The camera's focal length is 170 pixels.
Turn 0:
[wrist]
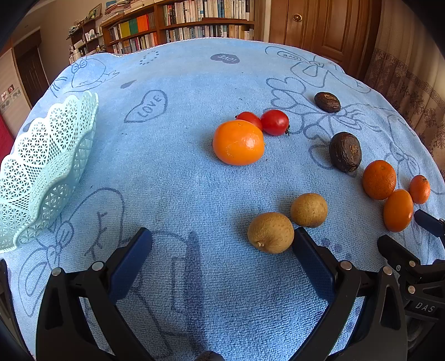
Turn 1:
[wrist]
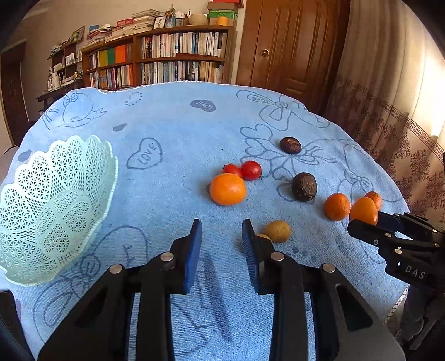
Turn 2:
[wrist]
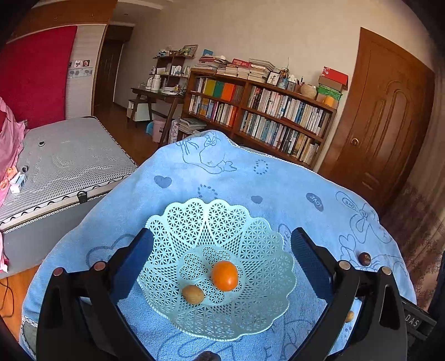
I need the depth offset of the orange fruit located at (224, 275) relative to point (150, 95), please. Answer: Around -182.3 cm, I think.
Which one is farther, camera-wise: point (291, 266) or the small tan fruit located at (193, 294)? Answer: It would be point (291, 266).
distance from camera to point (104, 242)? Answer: Somewhere near 17.6 cm.
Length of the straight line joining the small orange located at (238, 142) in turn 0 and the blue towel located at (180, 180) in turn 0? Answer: About 5.4 cm, straight-line.
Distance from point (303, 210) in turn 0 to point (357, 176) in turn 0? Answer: Just about 9.7 cm.
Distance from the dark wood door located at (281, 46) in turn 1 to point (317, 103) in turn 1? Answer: Roughly 58.7 cm in a straight line.
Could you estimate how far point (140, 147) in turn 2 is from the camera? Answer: Point (140, 147) in turn 2 sits about 210.1 cm away.
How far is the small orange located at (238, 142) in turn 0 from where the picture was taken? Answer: Estimated at 12.1 cm.
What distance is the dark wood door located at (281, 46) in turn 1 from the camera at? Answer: Roughly 101.2 cm.
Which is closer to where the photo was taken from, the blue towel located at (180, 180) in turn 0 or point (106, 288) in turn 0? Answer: Point (106, 288) in turn 0 is nearer the lens.
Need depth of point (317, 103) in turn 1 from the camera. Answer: Roughly 123.8 cm from the viewpoint.
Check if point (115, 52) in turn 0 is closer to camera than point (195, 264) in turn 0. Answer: No
